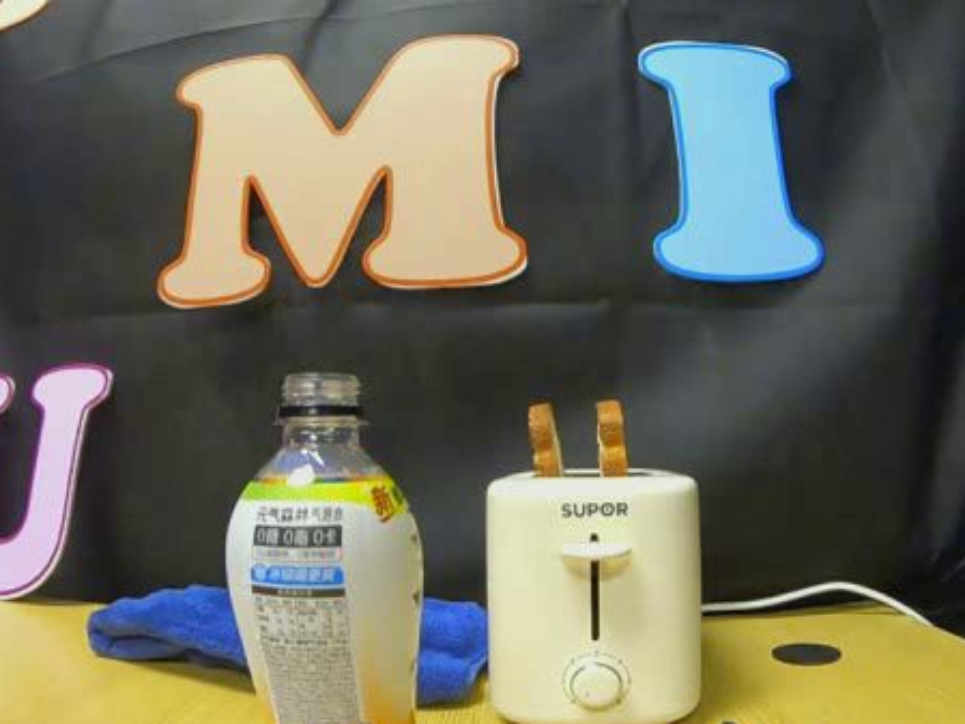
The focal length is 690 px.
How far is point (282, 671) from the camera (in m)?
0.19
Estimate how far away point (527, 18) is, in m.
0.66
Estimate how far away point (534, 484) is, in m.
0.41
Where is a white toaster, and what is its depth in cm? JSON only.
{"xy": [587, 531], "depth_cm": 39.3}
